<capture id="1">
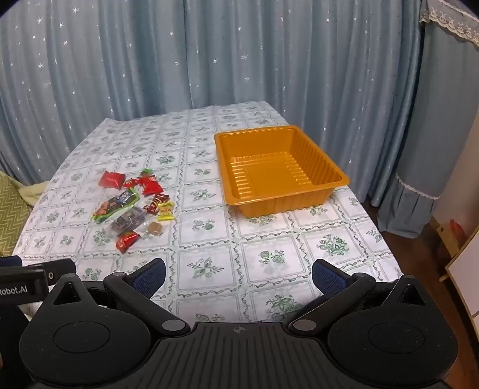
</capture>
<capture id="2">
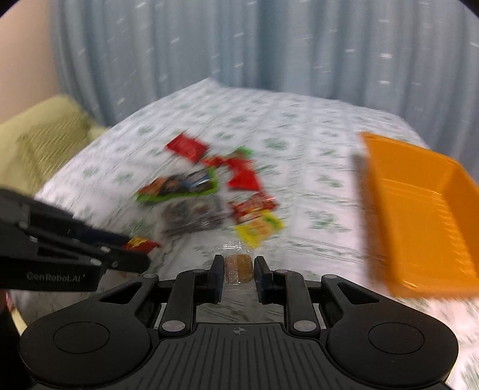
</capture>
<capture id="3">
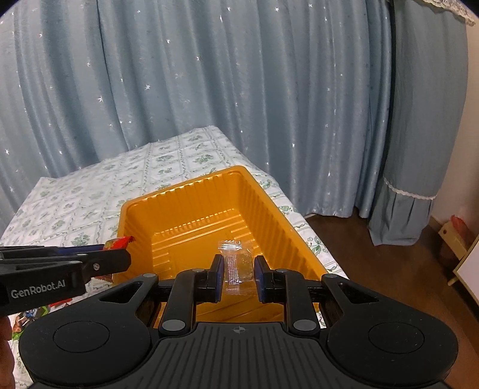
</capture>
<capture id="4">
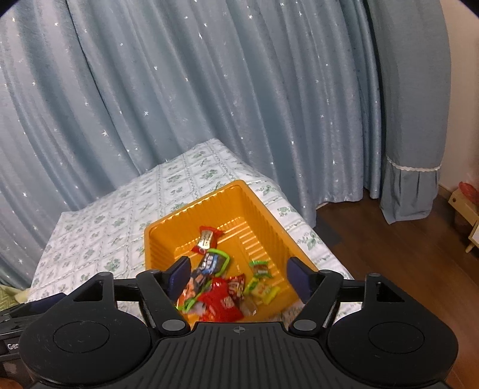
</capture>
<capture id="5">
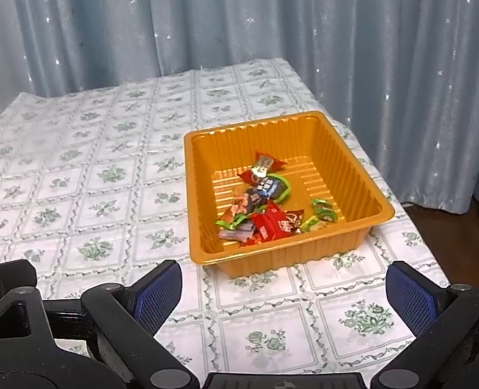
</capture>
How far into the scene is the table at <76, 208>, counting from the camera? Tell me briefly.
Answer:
575 mm, roughly.
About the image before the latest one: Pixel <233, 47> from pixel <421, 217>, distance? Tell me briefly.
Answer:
Looks like 1404 mm.
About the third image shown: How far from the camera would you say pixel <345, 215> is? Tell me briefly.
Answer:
About 1334 mm from the camera.
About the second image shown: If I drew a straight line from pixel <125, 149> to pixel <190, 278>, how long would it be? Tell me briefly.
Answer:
I get 404 mm.
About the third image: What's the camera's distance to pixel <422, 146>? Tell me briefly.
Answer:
Depth: 740 mm.
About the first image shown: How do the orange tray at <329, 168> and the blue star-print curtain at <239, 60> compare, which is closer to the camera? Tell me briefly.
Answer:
I'd say the orange tray.
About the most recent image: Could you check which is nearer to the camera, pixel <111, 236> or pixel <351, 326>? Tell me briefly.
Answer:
It looks like pixel <351, 326> is nearer.
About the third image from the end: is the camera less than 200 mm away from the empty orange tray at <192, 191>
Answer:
nope
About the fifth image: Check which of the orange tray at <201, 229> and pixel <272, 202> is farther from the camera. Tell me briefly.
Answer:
Probably pixel <272, 202>.
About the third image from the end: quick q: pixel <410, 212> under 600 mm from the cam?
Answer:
nope
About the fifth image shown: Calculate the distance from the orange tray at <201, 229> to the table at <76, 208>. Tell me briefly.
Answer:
Looks like 267 mm.
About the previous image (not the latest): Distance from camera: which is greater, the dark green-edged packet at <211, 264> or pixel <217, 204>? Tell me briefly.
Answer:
That's pixel <217, 204>.
